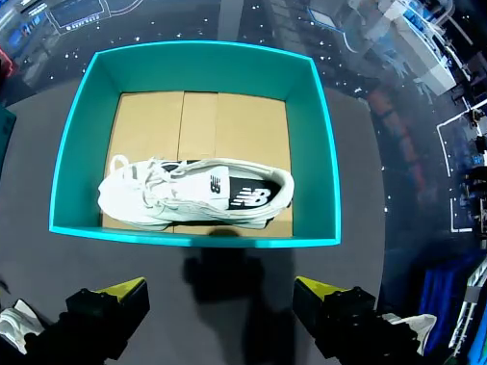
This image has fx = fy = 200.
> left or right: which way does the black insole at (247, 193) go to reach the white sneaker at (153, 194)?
left
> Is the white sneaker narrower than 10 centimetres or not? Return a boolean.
true
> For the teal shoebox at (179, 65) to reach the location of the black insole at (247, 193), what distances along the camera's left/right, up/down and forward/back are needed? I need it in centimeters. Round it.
right: 11 centimetres, down: 23 centimetres, forward: 2 centimetres
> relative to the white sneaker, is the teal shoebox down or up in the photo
up
